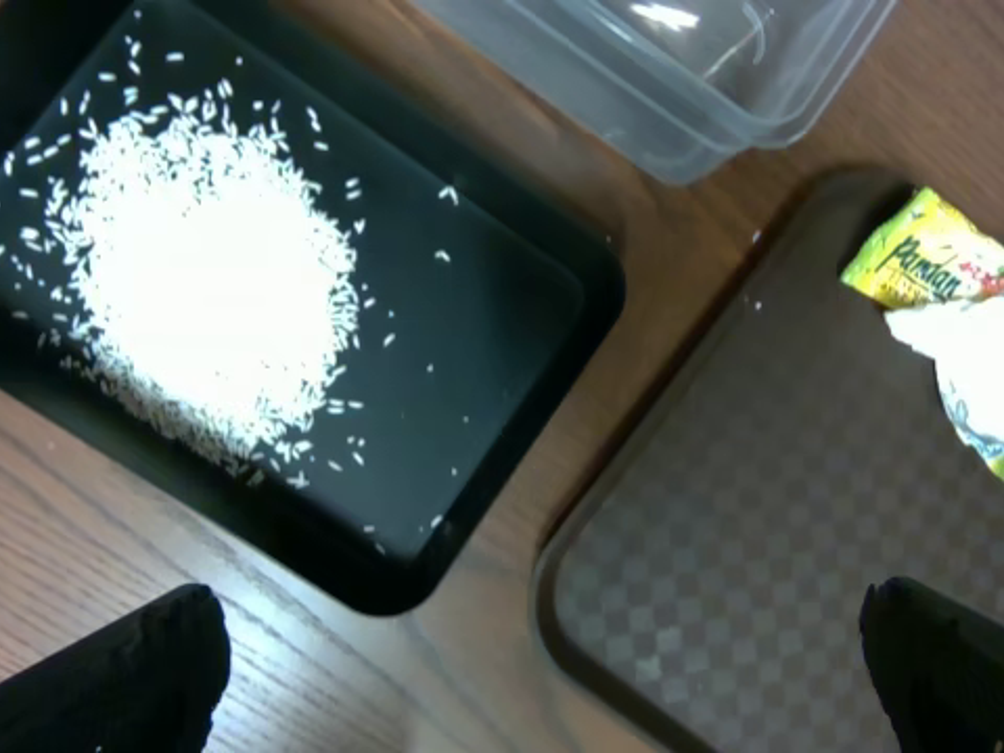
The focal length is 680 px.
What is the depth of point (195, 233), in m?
0.305
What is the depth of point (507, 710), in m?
0.324
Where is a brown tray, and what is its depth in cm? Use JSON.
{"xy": [793, 488], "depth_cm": 34.0}
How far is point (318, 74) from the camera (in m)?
0.313
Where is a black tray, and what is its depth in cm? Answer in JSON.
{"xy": [500, 314], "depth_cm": 32.5}
